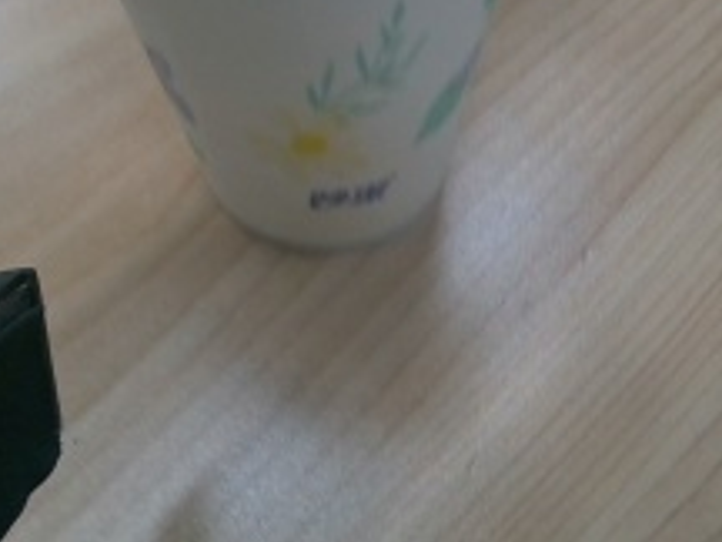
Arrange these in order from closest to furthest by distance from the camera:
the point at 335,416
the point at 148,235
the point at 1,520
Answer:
the point at 1,520
the point at 335,416
the point at 148,235

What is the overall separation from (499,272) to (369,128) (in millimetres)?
48

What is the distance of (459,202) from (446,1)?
0.206 feet

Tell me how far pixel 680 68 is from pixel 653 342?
76mm

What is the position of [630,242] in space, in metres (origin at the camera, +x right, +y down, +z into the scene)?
(0.056, -0.006, 0.150)

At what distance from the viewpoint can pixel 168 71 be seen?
0.112 m

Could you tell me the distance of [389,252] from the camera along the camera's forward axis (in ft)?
0.490

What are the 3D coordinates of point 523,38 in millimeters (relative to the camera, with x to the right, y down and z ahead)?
(40, -58, 183)

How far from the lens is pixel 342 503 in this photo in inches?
4.84

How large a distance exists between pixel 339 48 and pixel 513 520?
0.264ft

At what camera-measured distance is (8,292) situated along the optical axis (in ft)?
0.269

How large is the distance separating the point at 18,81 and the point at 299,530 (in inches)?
5.07

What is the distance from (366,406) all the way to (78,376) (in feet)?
0.179

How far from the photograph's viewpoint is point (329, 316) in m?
0.142

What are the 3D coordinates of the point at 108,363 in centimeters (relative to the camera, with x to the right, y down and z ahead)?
(-4.8, 1.8, 13.8)

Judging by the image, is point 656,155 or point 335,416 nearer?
point 335,416

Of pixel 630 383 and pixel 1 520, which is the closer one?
pixel 1 520

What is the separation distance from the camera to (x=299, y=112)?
0.357ft

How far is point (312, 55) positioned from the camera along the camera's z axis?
98 mm

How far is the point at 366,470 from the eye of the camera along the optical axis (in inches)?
4.96

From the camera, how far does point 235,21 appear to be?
0.306 feet

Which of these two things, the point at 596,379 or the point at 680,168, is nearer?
the point at 596,379

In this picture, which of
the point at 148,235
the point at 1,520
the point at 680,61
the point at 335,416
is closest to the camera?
the point at 1,520
